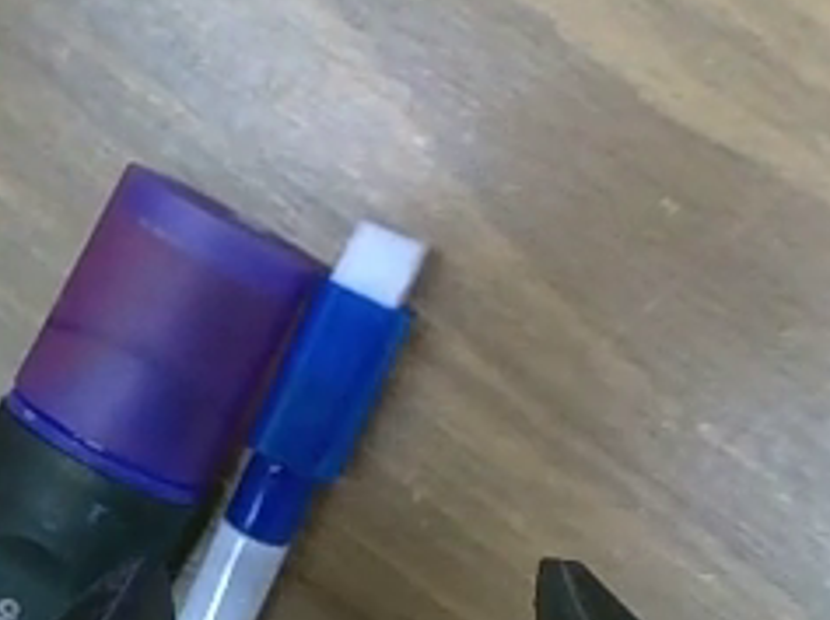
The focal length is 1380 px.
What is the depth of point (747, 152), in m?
0.170
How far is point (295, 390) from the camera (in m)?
0.164
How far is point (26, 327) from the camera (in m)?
0.179
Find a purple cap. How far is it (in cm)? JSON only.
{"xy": [152, 362], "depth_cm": 16.3}
